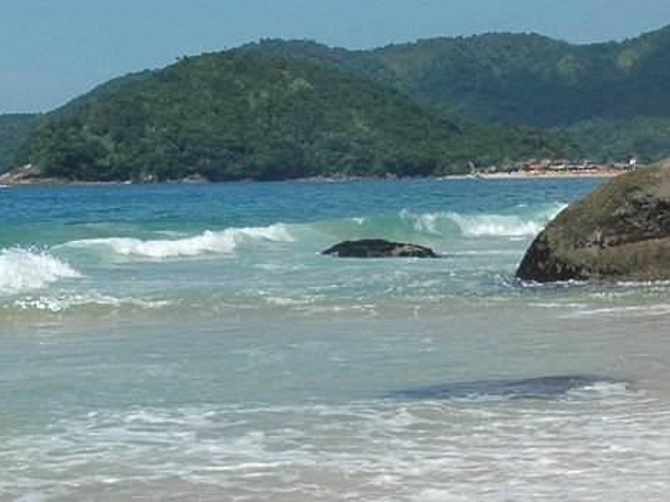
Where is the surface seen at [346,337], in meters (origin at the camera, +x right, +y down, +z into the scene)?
(0.06, 0.46, 10.19)

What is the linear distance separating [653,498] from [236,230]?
24.0 m

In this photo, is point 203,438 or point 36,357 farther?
point 36,357

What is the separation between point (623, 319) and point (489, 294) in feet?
9.61

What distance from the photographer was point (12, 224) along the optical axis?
35970 mm

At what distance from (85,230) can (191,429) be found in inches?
1164

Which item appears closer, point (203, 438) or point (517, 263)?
point (203, 438)

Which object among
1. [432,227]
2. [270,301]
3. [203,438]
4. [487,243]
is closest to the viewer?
[203,438]

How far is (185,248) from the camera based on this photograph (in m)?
25.3

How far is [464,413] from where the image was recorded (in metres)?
6.71

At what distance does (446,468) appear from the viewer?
552cm

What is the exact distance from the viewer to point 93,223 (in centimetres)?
3943

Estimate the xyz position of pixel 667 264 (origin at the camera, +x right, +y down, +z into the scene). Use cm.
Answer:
(245, 10, 1411)

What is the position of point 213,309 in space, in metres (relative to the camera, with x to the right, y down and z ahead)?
(-0.82, 0.39, 13.08)

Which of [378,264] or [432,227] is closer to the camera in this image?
[378,264]

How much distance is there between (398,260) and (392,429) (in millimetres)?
13927

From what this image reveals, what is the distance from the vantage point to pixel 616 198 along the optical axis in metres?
14.7

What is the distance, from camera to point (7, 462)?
5866 millimetres

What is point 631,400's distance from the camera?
22.8 feet

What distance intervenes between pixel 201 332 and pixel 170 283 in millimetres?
5915

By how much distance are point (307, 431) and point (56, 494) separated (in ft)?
4.35

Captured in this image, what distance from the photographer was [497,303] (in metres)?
12.8

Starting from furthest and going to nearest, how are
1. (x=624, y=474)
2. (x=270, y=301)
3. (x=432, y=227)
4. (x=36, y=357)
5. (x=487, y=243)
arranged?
(x=432, y=227)
(x=487, y=243)
(x=270, y=301)
(x=36, y=357)
(x=624, y=474)
